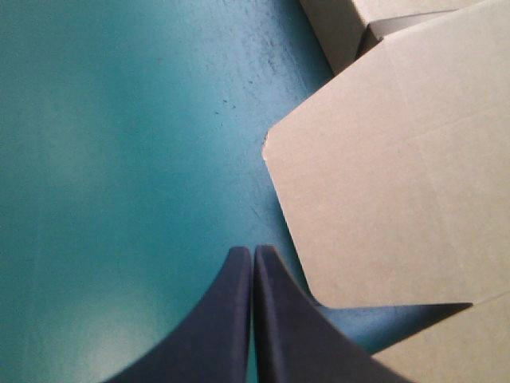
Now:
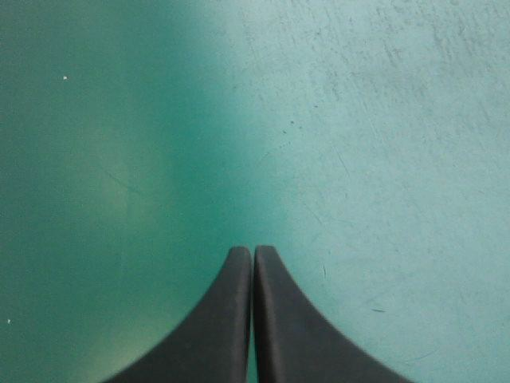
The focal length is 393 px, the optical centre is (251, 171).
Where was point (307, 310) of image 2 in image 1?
on the gripper
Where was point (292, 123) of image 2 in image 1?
[224, 102]
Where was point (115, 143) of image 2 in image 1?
[22, 129]
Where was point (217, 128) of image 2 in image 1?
[141, 109]
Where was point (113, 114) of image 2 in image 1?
[18, 94]
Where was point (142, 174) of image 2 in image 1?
[56, 165]
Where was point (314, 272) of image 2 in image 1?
hidden
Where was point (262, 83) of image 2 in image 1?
[190, 54]
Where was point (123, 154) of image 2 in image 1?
[33, 142]
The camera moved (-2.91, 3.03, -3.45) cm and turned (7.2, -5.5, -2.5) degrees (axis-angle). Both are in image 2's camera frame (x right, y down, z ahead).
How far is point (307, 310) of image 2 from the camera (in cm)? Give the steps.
Match in image 1: it moves with the camera, so can't triangulate
Depth ≈ 8.2 cm
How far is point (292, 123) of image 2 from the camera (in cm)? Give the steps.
Match in image 1: (224, 102)
Lens distortion: small
Corrected for the turn = (224, 102) rotated by (-7.2, 5.5, 2.5) degrees = (264, 152)
Shift in y = 152 - 123 = 29 px
Pixels from centre = 152 - 171 = -19 px
Depth = (focal length · move down - pixels from centre · move ahead) / shift = (393 · 3.03 - (-19) · (-3.45)) / 29 = (1190.79 - 65.55) / 29 = 1125.24 / 29 = 38.8 cm
